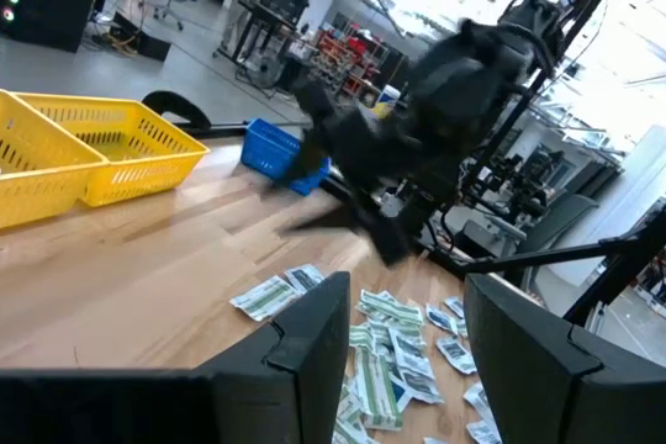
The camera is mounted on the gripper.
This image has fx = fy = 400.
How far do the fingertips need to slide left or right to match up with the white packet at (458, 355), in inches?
right by 3.8 in

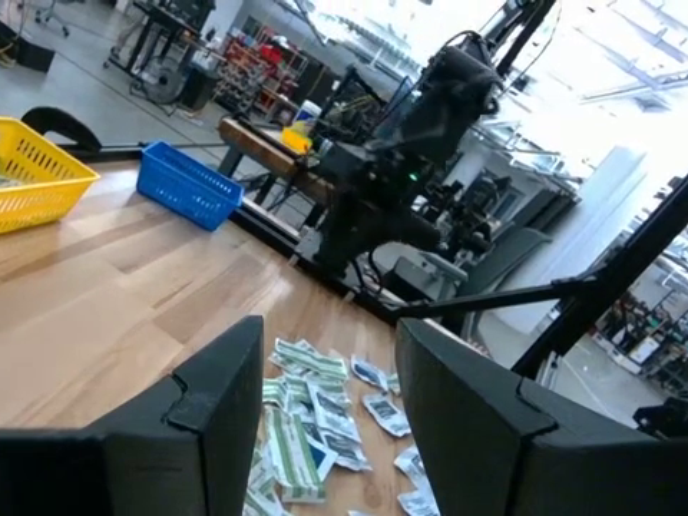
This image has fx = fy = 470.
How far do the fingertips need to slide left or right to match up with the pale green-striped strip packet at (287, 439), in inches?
left by 0.5 in

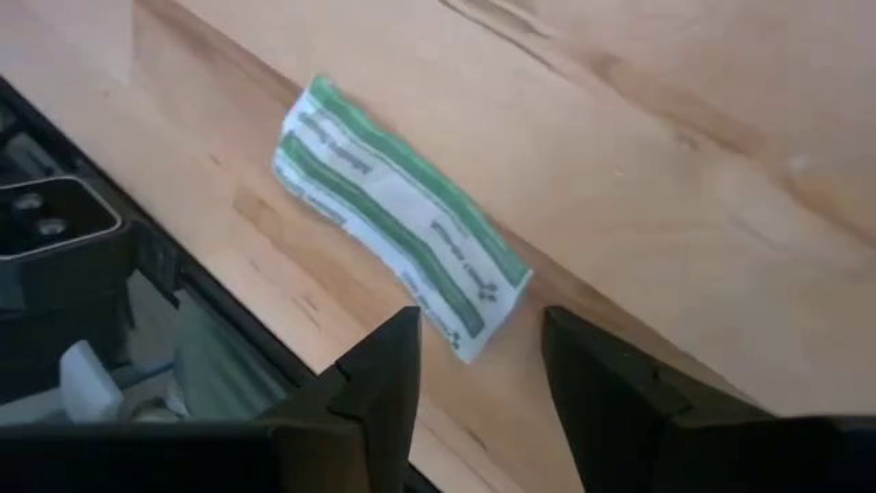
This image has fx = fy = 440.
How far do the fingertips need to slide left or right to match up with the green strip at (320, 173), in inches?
left by 1.9 in

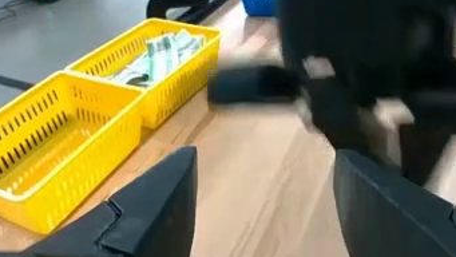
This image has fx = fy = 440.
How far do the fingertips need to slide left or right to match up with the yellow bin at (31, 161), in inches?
left by 8.0 in

